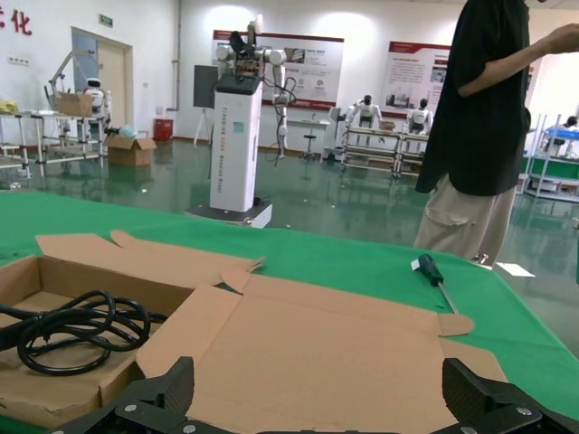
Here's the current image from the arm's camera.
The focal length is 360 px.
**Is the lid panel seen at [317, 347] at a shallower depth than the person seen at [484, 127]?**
yes

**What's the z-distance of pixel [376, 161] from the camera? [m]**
6.097 meters

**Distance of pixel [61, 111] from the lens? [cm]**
437.8 centimeters

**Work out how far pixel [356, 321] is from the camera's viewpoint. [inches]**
16.4 inches

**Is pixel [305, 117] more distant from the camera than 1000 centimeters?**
no

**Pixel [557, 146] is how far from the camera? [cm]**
484.7 centimeters

